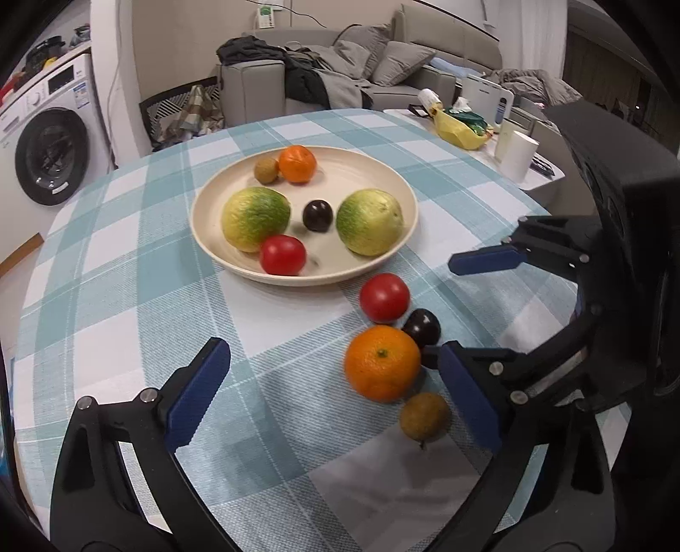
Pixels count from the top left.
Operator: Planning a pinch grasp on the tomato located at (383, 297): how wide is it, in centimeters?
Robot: 3.1cm
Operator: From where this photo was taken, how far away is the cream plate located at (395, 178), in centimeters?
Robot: 24.3cm
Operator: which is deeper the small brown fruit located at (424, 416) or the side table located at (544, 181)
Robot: the side table
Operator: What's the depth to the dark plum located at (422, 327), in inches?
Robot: 5.5in
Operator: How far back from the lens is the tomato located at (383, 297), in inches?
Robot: 5.9in
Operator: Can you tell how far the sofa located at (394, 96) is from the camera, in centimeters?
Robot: 117.2cm
